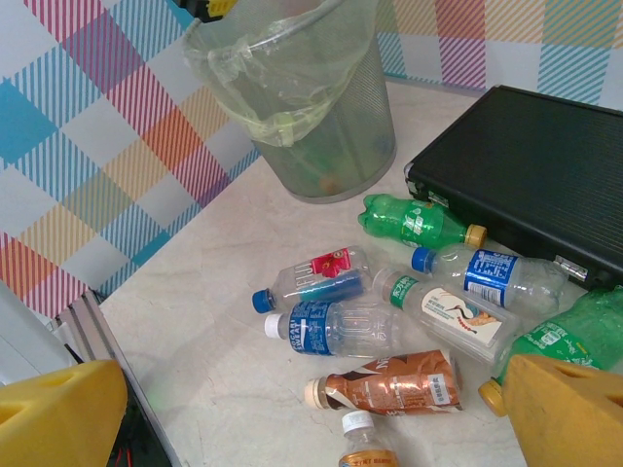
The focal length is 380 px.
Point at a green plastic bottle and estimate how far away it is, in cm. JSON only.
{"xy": [416, 223], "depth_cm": 47.0}
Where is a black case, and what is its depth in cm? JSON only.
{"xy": [527, 167], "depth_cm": 45.0}
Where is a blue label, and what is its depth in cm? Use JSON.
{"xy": [488, 274], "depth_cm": 39.8}
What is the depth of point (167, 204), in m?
0.765
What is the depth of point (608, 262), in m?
0.352
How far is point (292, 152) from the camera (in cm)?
53.7
